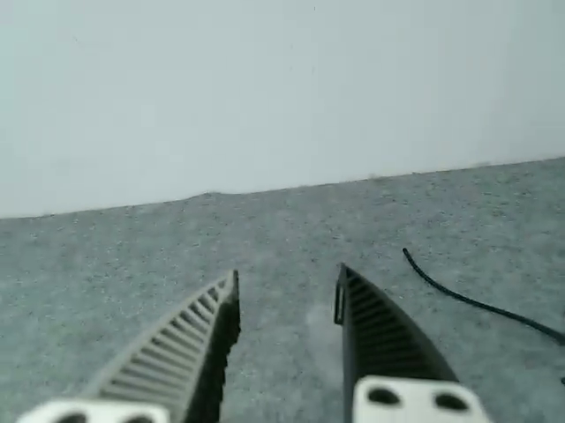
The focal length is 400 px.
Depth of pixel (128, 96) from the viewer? roughly 385 mm
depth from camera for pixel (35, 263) roughly 383 mm
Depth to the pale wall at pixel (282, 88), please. roughly 381 mm
